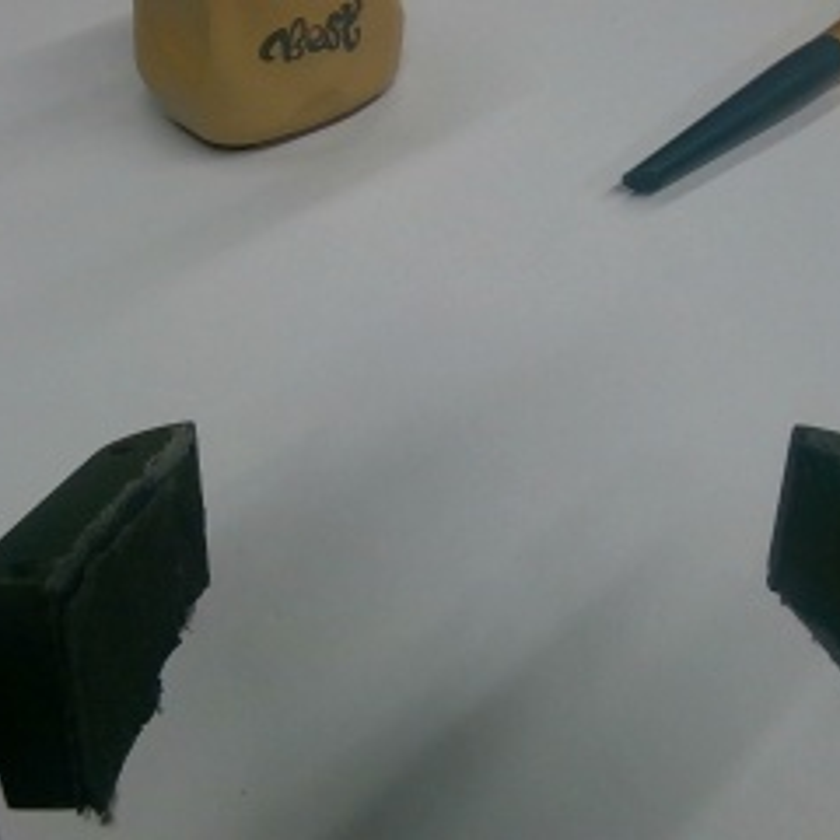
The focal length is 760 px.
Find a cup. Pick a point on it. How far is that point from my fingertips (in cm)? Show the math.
Where the fingertips would meet: at (488, 470), depth ≈ 11.4 cm
Cup: at (267, 64), depth ≈ 21.6 cm
Forward = object depth - fingertip depth = 21.6 - 11.4 = 10.2 cm
Right of the fingertips ≈ -5.4 cm
Down from the fingertips ≈ -10.9 cm
Straight-line distance = √(forward² + right² + down²) = √(10.2² + (-5.4)² + (-10.9)²) = 15.9 cm
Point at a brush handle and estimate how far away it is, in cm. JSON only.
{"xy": [764, 96], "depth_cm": 24.3}
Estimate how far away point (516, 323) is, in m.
0.203
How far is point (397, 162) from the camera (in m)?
0.238
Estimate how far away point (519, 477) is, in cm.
17.7
